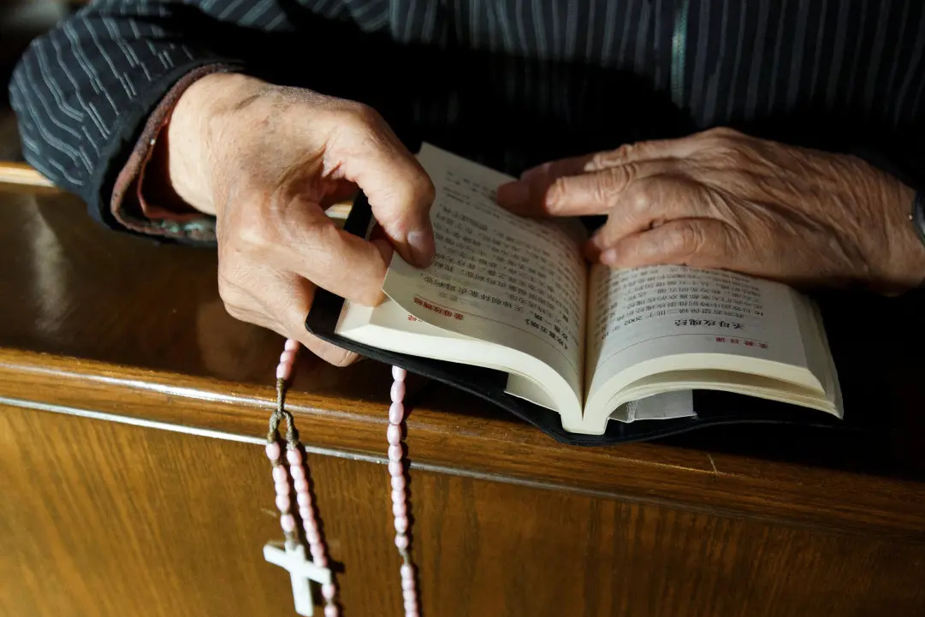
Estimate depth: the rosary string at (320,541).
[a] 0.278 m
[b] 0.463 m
[b]
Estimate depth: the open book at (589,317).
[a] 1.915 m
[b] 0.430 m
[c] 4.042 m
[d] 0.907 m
[b]
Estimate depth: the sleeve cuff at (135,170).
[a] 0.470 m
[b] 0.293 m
[a]
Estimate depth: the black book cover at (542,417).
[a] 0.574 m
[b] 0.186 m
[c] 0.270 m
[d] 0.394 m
[d]
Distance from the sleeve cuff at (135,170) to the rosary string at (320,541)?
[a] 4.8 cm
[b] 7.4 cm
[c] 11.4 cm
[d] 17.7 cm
[d]
